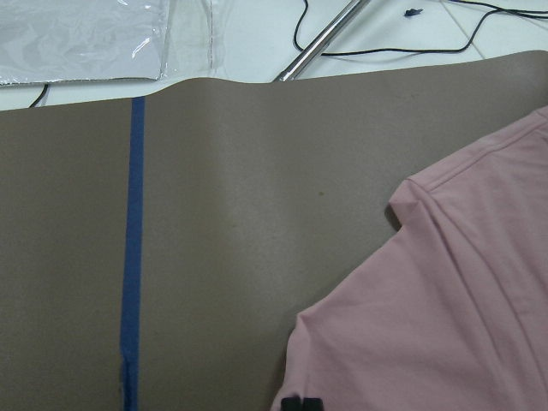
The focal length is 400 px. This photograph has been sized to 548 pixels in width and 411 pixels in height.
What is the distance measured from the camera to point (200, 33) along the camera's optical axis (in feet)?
1.780

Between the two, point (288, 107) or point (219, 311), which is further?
point (288, 107)

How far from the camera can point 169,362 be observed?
0.671ft

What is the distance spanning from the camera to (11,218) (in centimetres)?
25.1

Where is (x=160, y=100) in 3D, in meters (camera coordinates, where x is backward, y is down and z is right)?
(-0.310, -0.084, -0.089)

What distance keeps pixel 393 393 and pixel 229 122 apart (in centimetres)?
20.8

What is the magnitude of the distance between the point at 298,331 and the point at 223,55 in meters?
0.413

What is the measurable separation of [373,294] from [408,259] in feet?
0.109

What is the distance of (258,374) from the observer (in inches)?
7.94

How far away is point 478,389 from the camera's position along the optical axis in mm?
198

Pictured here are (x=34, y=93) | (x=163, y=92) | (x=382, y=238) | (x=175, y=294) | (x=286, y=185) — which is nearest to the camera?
(x=175, y=294)

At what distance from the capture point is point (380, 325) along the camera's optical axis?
216 millimetres

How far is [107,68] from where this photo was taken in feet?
1.616

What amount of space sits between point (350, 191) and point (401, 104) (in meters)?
0.097

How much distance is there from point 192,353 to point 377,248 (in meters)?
0.122

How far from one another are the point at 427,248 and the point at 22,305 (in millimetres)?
235

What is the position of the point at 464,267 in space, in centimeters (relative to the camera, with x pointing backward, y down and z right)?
(-23.4, 3.5, 11.2)

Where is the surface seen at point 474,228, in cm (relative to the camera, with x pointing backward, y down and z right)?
(-24.9, 1.3, 12.5)

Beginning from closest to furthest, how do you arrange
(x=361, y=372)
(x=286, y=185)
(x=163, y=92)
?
(x=361, y=372) → (x=286, y=185) → (x=163, y=92)

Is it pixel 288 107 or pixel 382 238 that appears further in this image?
pixel 288 107

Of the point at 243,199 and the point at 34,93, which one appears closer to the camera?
the point at 243,199

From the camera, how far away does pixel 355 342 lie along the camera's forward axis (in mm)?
211

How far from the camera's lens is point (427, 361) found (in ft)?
0.676
